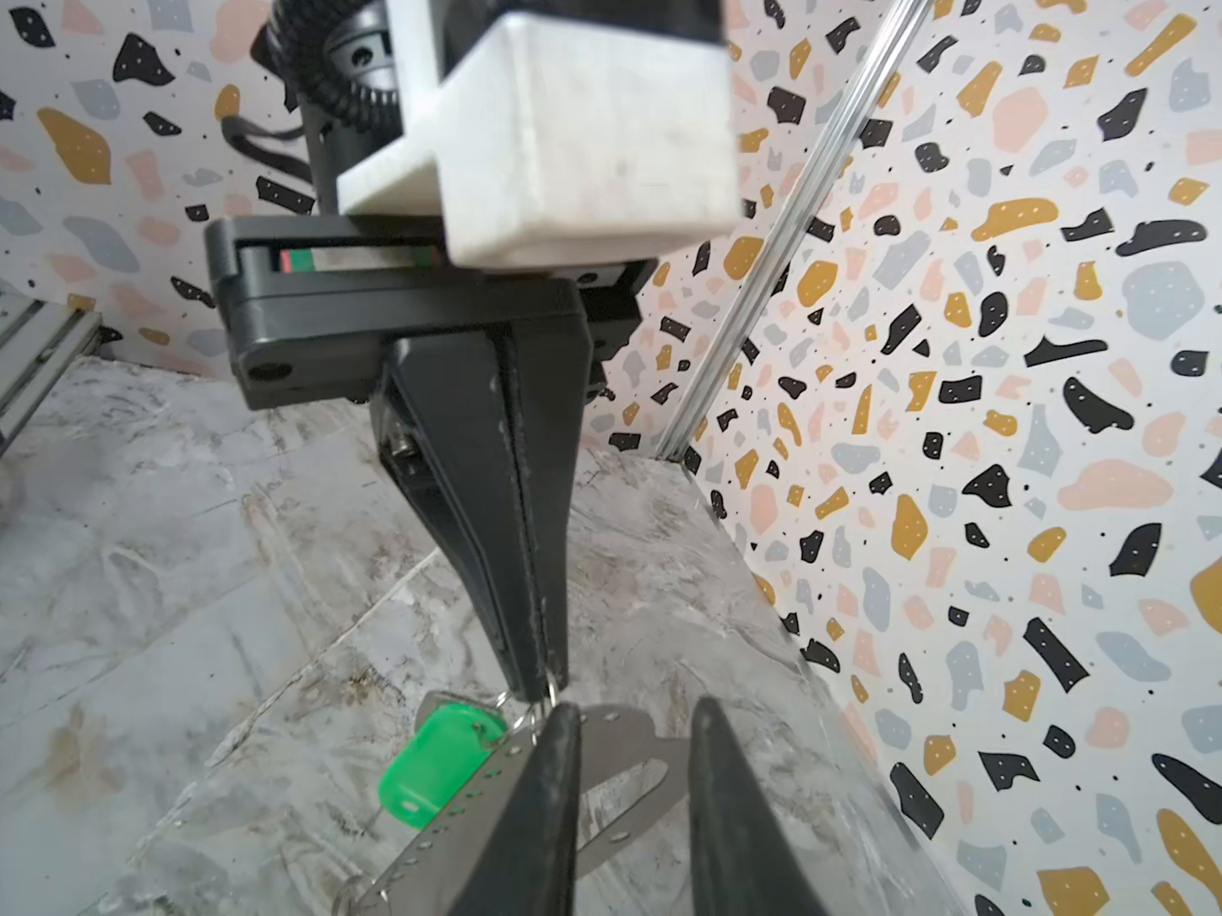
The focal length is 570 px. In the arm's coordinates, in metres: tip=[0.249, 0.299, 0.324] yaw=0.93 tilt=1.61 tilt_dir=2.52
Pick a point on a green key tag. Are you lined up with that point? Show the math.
Green key tag: at (437, 762)
Going straight down, the gripper lands: below the image
Gap right in the image ≈ -0.021 m
Gap up in the image ≈ 0.028 m
Image right, in the arm's axes = (cos(yaw), sin(yaw)) = (cos(0.93), sin(0.93)) = (0.598, 0.802)
Image up, in the arm's axes = (-sin(yaw), cos(yaw)) = (-0.802, 0.598)
Move = gap right · image right + gap up · image up = -0.021 · (0.598, 0.802) + 0.028 · (-0.802, 0.598) = (-0.035, 0.000) m
New position = tip + move = (0.249, 0.299) + (-0.035, 0.000) = (0.214, 0.299) m
Distance to move = √((-0.035)² + 0.000²) = 0.035 m
Lined up (within 0.02 m)? 0.035 ≥ 0.02, so no
